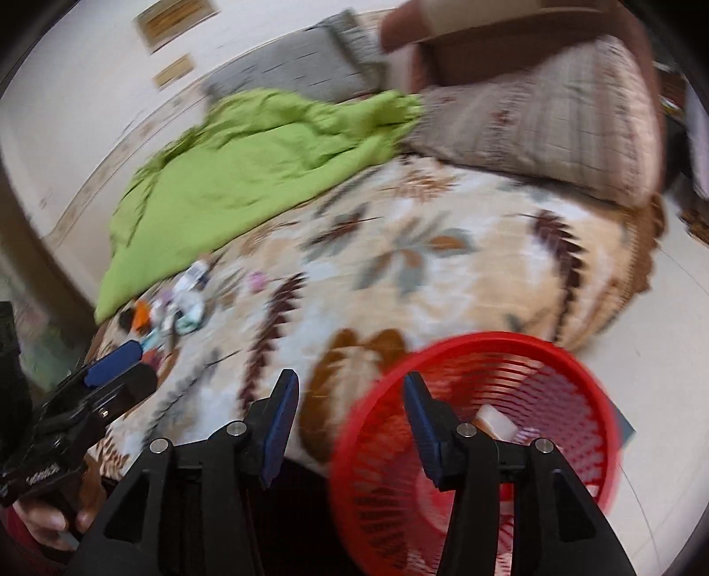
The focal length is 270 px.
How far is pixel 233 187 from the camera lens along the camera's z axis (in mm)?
696

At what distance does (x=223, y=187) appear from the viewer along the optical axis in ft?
2.281

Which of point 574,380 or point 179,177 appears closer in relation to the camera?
point 574,380

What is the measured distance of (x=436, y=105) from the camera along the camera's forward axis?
21.65 inches

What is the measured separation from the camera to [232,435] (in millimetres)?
72

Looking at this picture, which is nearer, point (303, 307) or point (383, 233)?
point (303, 307)

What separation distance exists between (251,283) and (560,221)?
0.475 metres

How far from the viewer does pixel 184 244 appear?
669 millimetres

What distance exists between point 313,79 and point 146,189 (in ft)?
2.285

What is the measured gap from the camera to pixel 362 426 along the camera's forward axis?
19.8 centimetres

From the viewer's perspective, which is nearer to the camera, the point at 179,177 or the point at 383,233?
the point at 383,233

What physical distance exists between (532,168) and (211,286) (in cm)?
63.2

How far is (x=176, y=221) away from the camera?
0.680m

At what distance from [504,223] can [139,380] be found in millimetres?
395

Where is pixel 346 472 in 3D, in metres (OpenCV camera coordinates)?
(-0.002, 0.123, 0.174)

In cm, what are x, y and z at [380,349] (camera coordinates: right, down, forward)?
(2.9, 4.1, 25.6)

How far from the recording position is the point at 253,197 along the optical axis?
26.86 inches

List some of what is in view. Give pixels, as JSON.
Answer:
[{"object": "red mesh basket", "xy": [487, 350]}]
